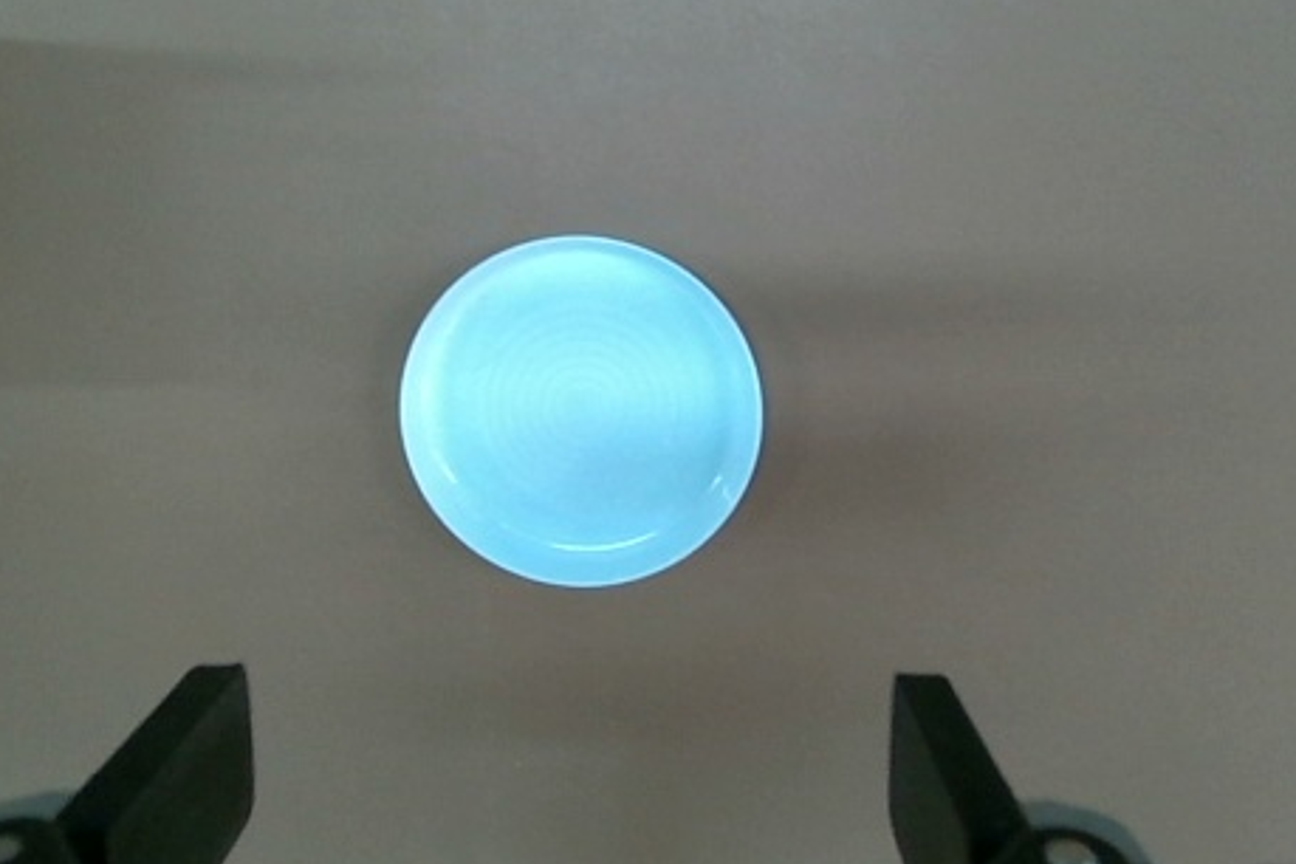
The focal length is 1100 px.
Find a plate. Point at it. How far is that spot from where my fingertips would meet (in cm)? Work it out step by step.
Where the fingertips would meet: pixel (581, 701), depth ≈ 16.4 cm
Plate: pixel (580, 382), depth ≈ 56.8 cm
Ahead = object depth − fingertip depth = 56.8 − 16.4 = 40.4 cm
Right of the fingertips ≈ -2.7 cm
Down from the fingertips ≈ -1.9 cm
Total distance = √(ahead² + right² + down²) = √(40.4² + (-2.7)² + (-1.9)²) = 40.5 cm
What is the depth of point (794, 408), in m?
0.570
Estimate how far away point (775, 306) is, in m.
0.561
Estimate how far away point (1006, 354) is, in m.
0.560
